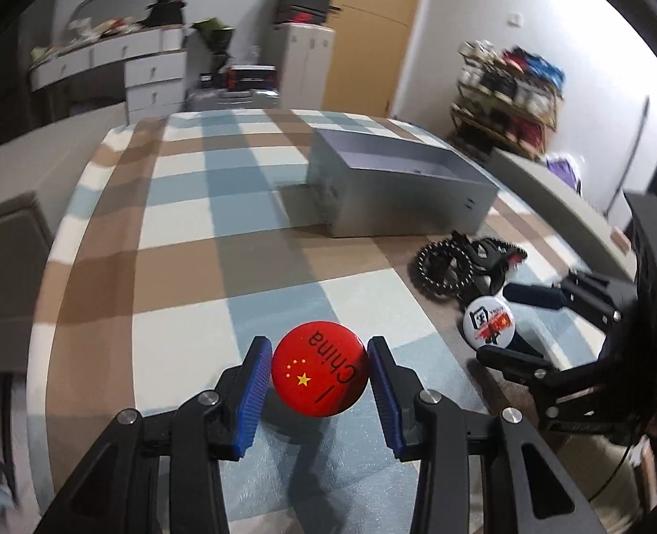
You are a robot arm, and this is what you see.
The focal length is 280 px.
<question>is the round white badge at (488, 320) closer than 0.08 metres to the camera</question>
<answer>no</answer>
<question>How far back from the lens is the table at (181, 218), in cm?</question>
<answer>21.7 centimetres</answer>
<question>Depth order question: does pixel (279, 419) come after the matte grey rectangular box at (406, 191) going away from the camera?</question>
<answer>no</answer>
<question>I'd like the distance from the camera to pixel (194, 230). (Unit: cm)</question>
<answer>20.9 centimetres</answer>
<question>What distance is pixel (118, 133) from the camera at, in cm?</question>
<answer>32.5 centimetres</answer>
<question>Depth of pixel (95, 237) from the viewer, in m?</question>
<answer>0.180 metres</answer>
